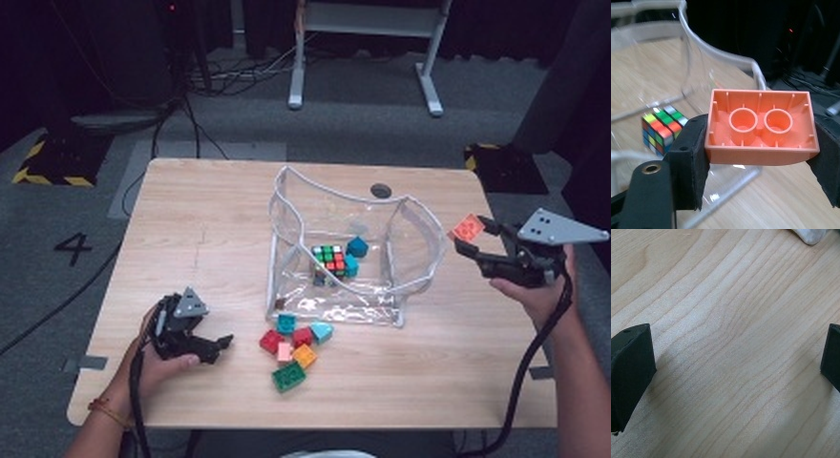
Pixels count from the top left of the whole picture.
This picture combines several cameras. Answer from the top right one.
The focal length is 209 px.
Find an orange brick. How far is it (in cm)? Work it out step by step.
Position in the image: (760, 126)
Edge pixels: (761, 164), (763, 91)
Span in pixels = √((763 − 761)² + (164 − 91)²) = 73 px
Real span ≈ 3.1 cm
Depth = focal length × real span ÷ span in pixels = 209 × 3.1 ÷ 73 = 8.9 cm
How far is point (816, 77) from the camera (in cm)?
217.7
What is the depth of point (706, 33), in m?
1.728
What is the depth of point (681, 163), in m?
0.066
